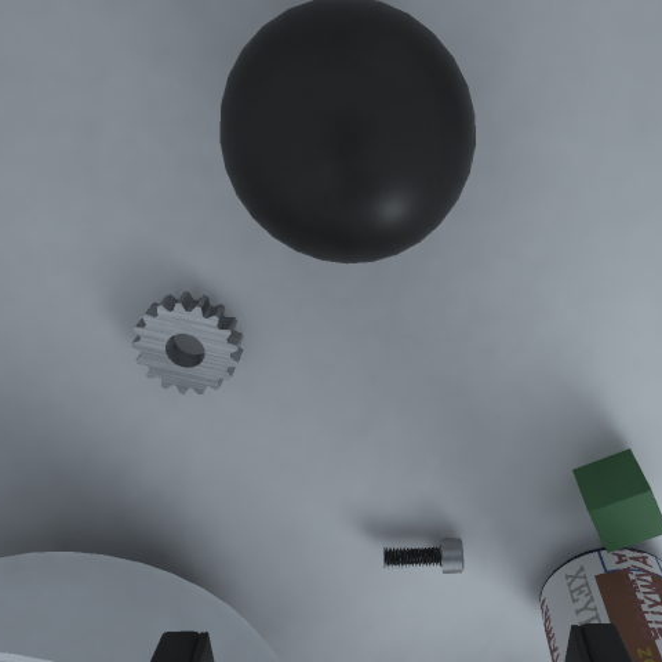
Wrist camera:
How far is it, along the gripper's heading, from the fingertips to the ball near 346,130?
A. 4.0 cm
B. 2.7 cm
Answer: A
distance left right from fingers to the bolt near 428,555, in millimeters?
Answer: 14 mm to the right
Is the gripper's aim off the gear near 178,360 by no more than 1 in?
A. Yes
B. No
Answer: B
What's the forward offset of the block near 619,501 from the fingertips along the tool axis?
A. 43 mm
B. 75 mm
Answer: B
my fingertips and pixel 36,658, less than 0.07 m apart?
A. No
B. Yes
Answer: A
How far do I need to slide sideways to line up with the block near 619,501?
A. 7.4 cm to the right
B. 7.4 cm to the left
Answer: A
